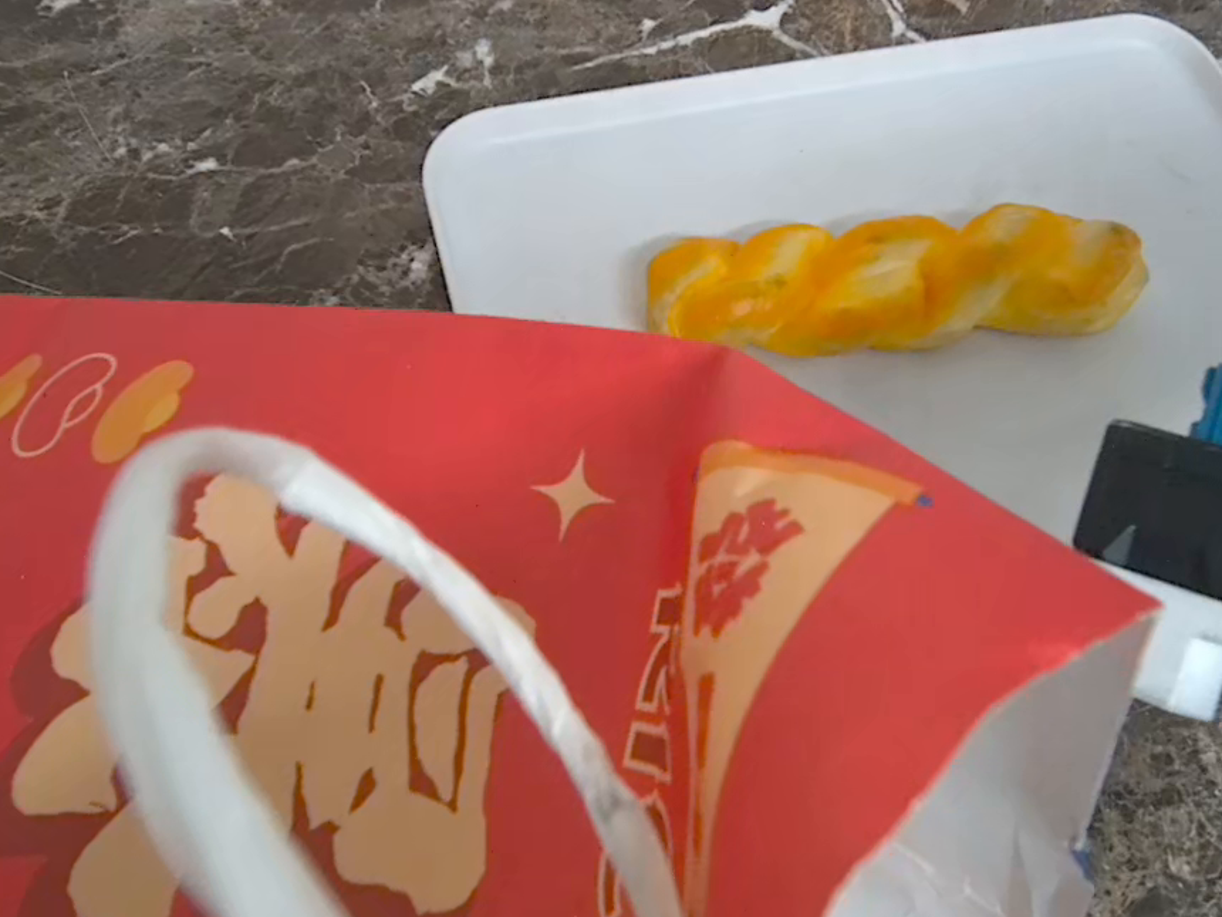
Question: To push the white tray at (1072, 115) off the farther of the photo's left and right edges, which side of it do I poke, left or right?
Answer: Right

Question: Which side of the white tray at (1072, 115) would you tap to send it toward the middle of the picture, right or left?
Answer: Right

